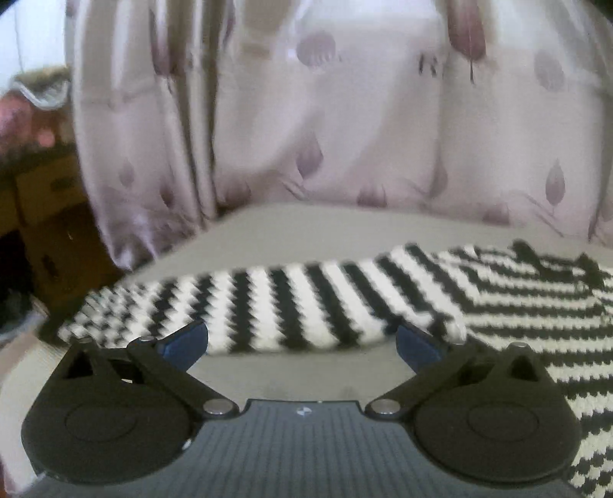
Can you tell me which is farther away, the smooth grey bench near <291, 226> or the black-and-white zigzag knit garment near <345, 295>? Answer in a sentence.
That's the smooth grey bench.

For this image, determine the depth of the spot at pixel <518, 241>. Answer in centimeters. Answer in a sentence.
It's roughly 36.5cm from the lens.

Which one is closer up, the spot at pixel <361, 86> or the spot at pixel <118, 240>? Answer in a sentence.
It looks like the spot at pixel <361, 86> is nearer.

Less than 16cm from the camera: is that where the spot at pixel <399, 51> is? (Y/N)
N

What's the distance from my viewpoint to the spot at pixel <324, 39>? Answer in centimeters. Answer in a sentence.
I'd say 43.0cm.

